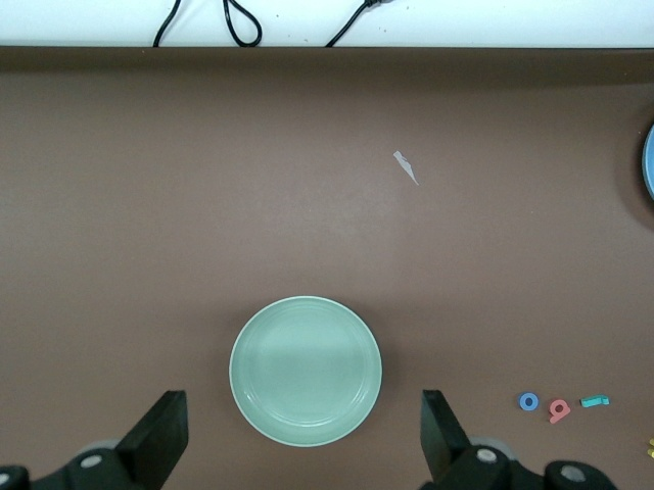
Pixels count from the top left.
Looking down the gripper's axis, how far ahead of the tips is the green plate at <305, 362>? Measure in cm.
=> Roughly 36.4 centimeters ahead of the tips.
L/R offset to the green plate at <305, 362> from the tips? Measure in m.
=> 0.024 meters to the left or so.
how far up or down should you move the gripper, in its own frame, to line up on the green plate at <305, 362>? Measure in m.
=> It's 0.124 meters down.
